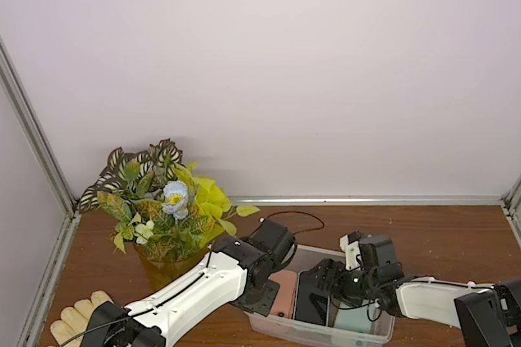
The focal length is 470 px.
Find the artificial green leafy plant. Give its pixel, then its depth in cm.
(165, 208), 87.0 cm
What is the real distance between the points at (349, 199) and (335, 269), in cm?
41.0
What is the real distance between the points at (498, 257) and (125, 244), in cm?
86.0
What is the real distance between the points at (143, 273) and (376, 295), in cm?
49.9
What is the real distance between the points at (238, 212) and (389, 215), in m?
0.487
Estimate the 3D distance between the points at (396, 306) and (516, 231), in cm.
65.7
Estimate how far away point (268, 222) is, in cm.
76.5
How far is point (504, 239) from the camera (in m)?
1.185
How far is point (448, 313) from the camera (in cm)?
64.5
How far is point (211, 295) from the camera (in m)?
0.598
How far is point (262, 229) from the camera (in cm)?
76.1
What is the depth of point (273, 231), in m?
0.754
